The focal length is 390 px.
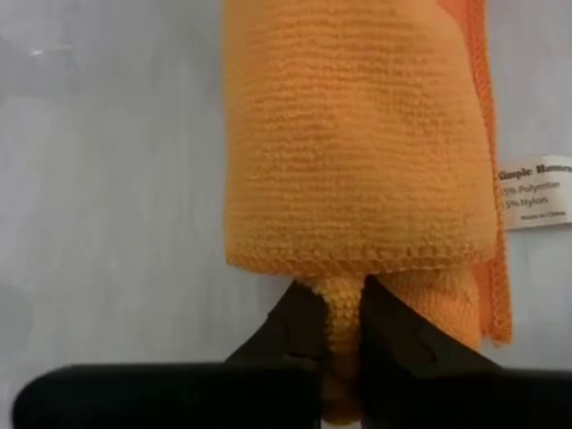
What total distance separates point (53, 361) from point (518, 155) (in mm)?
167

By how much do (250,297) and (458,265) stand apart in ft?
0.21

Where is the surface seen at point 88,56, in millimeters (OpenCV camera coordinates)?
(-78, -63, 156)

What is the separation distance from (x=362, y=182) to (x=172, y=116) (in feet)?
0.29

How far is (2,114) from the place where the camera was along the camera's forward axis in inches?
6.21

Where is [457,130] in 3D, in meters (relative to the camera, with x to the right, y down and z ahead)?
(0.041, -0.020, 0.090)

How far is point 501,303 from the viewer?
0.11 meters

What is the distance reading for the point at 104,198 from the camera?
142 mm

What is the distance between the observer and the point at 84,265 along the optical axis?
138mm

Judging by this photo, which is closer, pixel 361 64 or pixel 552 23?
pixel 361 64

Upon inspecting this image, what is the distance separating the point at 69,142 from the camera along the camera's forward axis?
14.9cm

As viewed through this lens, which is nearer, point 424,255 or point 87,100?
point 424,255

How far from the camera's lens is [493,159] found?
11.7cm

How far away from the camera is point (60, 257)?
5.51 inches

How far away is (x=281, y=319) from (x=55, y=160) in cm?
12.1

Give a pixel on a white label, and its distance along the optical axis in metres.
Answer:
(540, 192), 0.114 metres

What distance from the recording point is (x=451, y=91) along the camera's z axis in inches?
3.57
